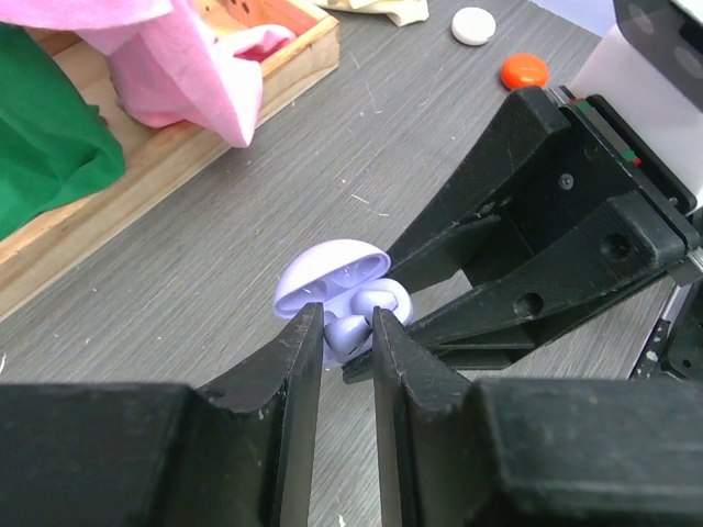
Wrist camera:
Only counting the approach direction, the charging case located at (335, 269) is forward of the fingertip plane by 1.4 centimetres.
